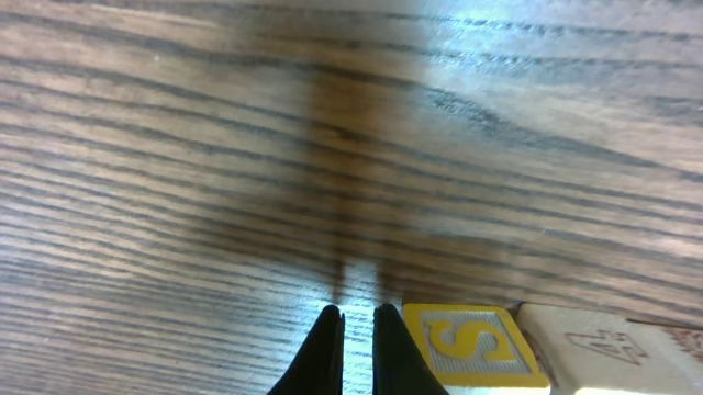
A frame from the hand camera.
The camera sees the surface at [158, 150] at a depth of 9 centimetres.
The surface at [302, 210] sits 10 centimetres from the camera.
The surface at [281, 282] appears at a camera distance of 10 centimetres.
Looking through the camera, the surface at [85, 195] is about 10 centimetres away.
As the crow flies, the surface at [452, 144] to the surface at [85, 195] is 10 centimetres.
